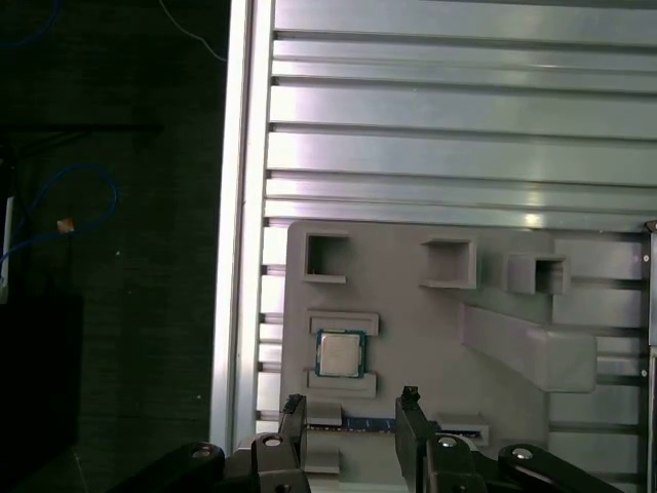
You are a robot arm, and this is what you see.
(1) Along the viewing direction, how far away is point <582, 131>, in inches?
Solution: Its depth is about 13.4in.
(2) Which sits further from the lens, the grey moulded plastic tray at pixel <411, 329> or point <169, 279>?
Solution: It would be point <169, 279>.
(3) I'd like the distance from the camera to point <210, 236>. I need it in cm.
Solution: I'd estimate 119.9cm.
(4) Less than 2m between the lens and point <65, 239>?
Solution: yes
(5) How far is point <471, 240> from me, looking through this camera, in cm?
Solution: Approximately 29.4cm.
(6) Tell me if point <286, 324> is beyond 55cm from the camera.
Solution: no
